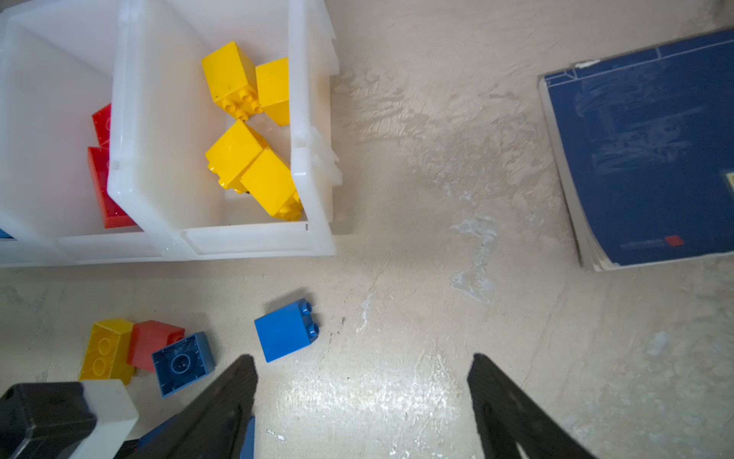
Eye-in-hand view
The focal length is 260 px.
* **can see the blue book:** Yes
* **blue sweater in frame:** No
